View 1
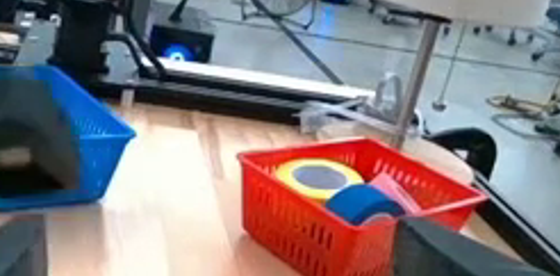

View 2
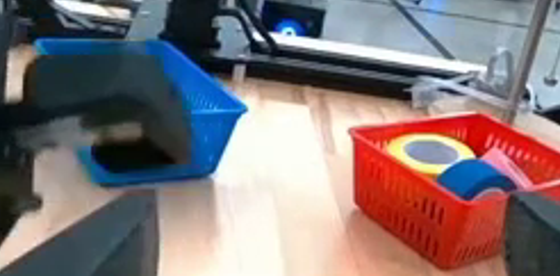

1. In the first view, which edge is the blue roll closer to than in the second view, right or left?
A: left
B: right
A: left
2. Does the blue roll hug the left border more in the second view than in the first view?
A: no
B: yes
A: no
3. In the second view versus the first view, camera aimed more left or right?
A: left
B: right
A: left
